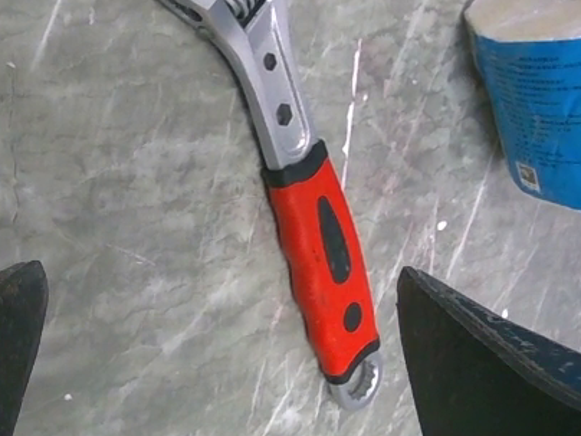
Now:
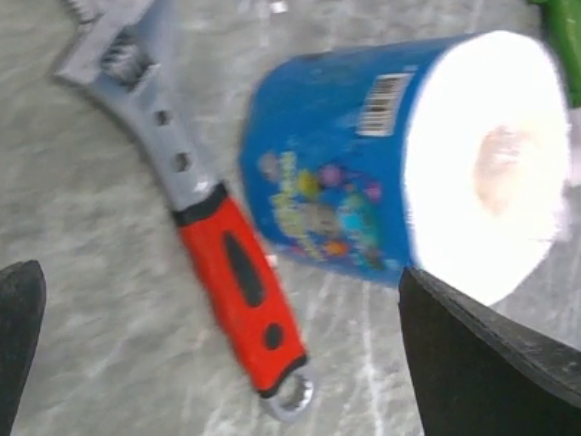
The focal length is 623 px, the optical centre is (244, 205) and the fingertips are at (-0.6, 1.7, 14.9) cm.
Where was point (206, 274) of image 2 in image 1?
[294, 242]
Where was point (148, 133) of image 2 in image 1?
[256, 76]
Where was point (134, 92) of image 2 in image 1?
[246, 28]
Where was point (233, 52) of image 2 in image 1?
[335, 0]
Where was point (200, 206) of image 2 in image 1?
[298, 166]
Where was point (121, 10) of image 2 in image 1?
out of view
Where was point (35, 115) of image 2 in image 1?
[136, 42]
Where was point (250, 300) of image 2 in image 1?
[337, 274]
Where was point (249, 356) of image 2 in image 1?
[327, 336]
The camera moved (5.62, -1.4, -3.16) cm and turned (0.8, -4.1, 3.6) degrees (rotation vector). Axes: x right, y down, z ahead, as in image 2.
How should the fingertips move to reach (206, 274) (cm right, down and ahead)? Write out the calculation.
Match in image 1: (294, 242)
Lens distortion: small
With the camera's turn undone = (294, 242) rotated by (-0.8, 4.1, -3.6) degrees = (342, 246)
Parallax in x = 342 - 206 = 136 px
Pixels from centre = 342 - 244 = 98 px
Depth = (focal length · move right - pixels from centre · move ahead) / parallax = (623 · 5.62 - 98 · (-3.16)) / 136 = (3501.26 - (-309.68)) / 136 = 3810.94 / 136 = 28.0 cm
Right of the camera = (x - centre x) · depth / focal length = (206 - 244) · 28.0 / 623 = -1.7 cm
Down from the camera = (y - centre y) · depth / focal length = (274 - 205) · 28.0 / 623 = 3.1 cm
Offset = (right, down, depth) - fingertips = (-1.7, 3.1, 28.0) - (-0.6, 1.7, 14.9) = (-1.1, 1.4, 13.1) cm
Between the fingers? no
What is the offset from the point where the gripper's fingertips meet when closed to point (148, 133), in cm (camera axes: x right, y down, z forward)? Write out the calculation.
Match in image 1: (256, 76)
Lens distortion: small
With the camera's turn undone = (256, 76) rotated by (-0.8, 4.1, -3.6) degrees = (293, 83)
Parallax in x = 293 - 148 = 145 px
Pixels from centre = 293 - 244 = 49 px
Depth = (focal length · move right - pixels from centre · move ahead) / parallax = (623 · 5.62 - 49 · (-3.16)) / 145 = (3501.26 - (-154.84)) / 145 = 3656.1 / 145 = 25.2 cm
Right of the camera = (x - centre x) · depth / focal length = (148 - 244) · 25.2 / 623 = -3.9 cm
Down from the camera = (y - centre y) · depth / focal length = (133 - 205) · 25.2 / 623 = -2.9 cm
Offset = (right, down, depth) - fingertips = (-3.9, -2.9, 25.2) - (-0.6, 1.7, 14.9) = (-3.3, -4.6, 10.3) cm
Between the fingers? no
